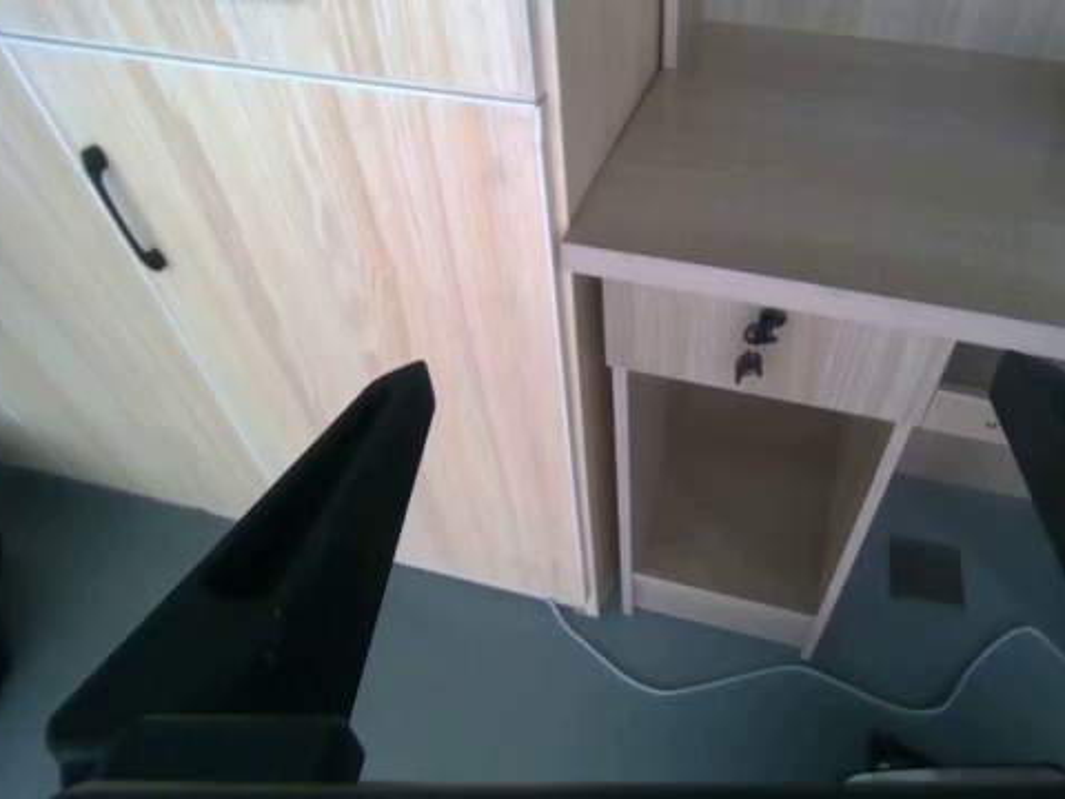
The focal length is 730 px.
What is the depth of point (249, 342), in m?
0.77
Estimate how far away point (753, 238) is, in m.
0.59
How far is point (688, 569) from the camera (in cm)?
105.0
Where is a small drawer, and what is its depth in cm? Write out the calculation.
Location: (850, 367)
Edges: (607, 323), (936, 383)
Apparent size = √((936 - 607)² + (383 - 323)²) = 334 px
Actual size ≈ 28.7 cm
Depth = focal length · actual size / apparent size = 730 · 28.7 / 334 = 62.7 cm
